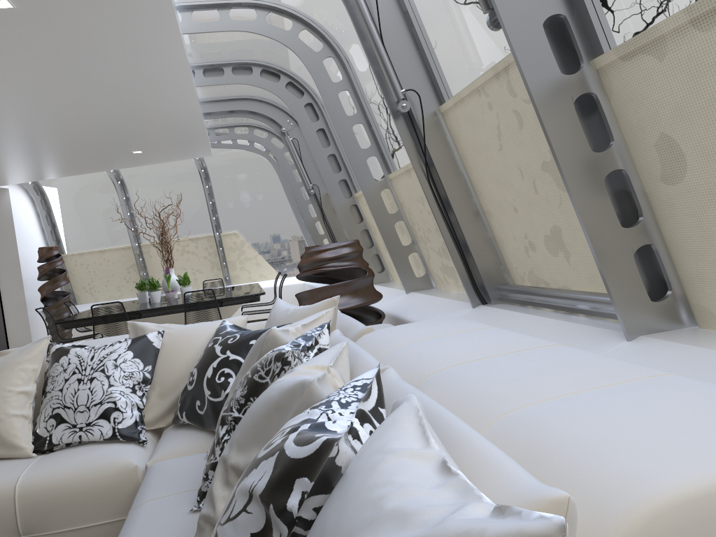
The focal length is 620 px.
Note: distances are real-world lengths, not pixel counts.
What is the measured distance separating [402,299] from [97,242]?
27.8 feet

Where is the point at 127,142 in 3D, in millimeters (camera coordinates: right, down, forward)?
(-3004, -1646, 8085)

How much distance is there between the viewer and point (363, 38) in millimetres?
3627

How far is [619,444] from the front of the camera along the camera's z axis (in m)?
0.95

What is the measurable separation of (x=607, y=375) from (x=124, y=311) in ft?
21.1

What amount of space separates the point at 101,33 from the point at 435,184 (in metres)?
2.63

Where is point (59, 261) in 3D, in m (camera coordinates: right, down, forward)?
(-4.99, -0.11, 10.35)

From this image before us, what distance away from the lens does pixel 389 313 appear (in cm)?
489

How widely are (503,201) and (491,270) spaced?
20.6 inches

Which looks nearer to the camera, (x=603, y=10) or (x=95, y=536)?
(x=603, y=10)

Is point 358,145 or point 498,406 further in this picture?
point 358,145

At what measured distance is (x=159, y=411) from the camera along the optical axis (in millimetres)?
2880

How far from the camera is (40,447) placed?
2.70 meters

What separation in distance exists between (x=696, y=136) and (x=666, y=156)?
16cm

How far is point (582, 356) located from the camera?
1.54 metres

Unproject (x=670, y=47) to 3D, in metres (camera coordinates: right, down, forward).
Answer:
(0.92, -0.65, 1.83)

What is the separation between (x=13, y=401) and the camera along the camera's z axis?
2708 millimetres

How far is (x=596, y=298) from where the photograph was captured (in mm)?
2705

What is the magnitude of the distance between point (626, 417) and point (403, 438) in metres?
0.42

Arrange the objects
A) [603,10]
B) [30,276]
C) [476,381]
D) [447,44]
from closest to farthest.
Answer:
1. [476,381]
2. [603,10]
3. [447,44]
4. [30,276]

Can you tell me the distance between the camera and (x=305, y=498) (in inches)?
35.8

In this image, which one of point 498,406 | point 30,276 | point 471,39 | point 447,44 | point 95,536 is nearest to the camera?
point 498,406

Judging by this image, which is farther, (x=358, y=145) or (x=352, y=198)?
(x=352, y=198)
